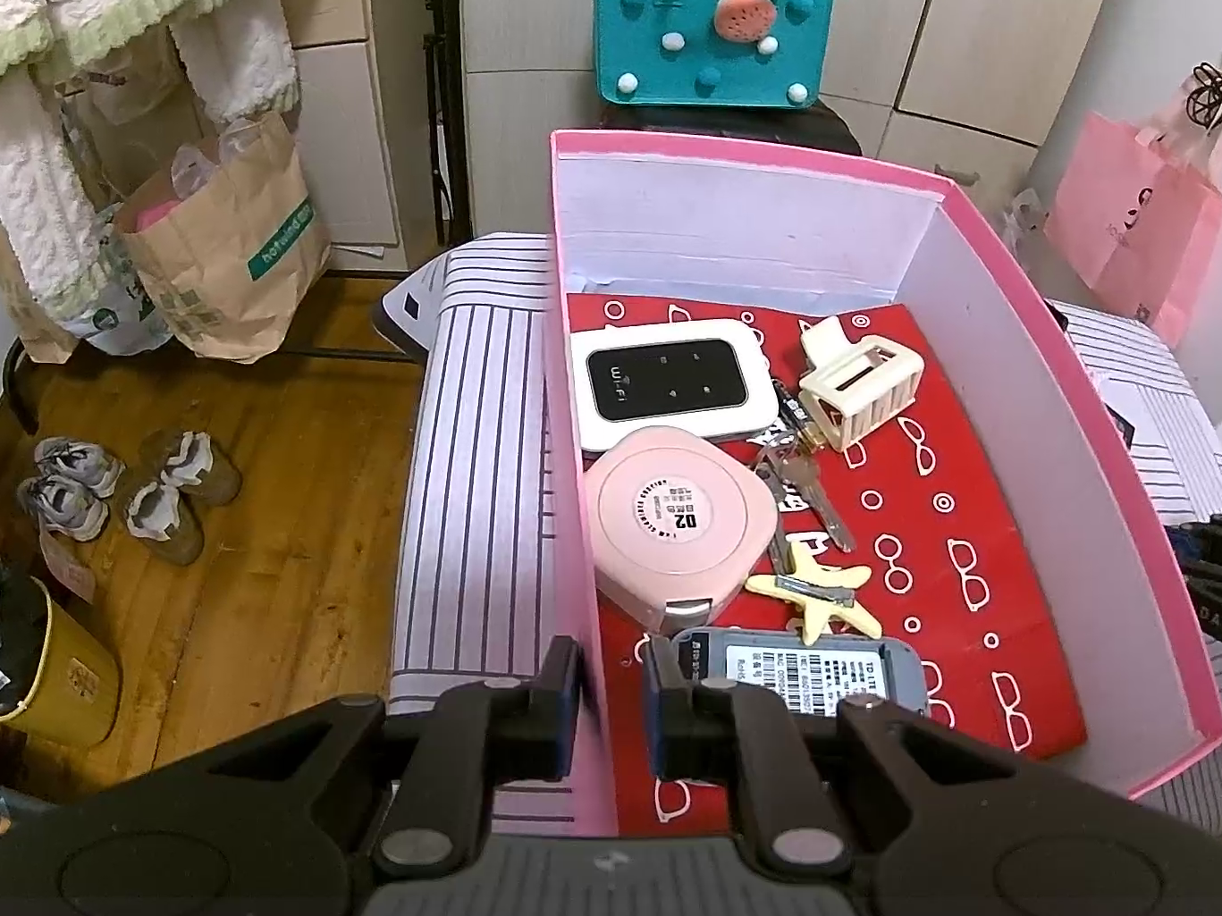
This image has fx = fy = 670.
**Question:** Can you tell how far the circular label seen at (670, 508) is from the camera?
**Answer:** 25 centimetres.

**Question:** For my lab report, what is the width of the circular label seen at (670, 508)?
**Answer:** 3 centimetres.

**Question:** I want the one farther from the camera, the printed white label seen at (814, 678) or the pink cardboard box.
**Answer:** The pink cardboard box.

